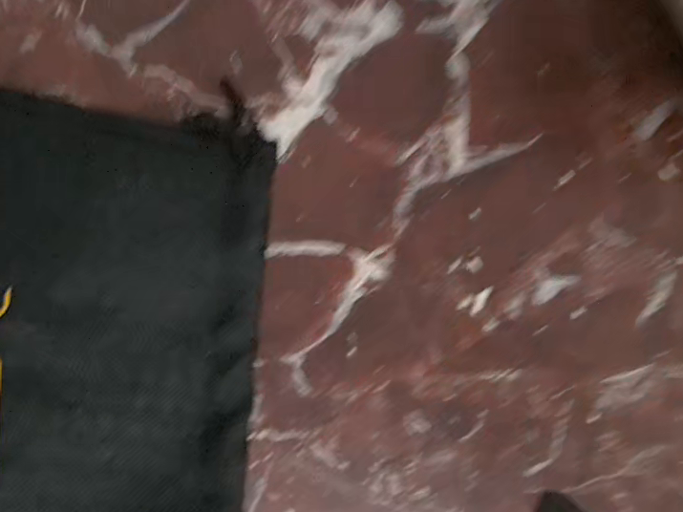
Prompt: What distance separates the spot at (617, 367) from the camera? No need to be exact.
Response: approx. 13 inches

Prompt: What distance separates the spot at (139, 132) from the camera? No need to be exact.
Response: approx. 9 inches

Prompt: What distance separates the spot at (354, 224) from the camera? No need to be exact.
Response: approx. 11 inches

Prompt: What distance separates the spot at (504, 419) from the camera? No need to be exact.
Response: approx. 12 inches

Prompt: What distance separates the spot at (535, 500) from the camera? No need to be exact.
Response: approx. 12 inches

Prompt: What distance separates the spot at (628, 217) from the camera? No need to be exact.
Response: approx. 14 inches

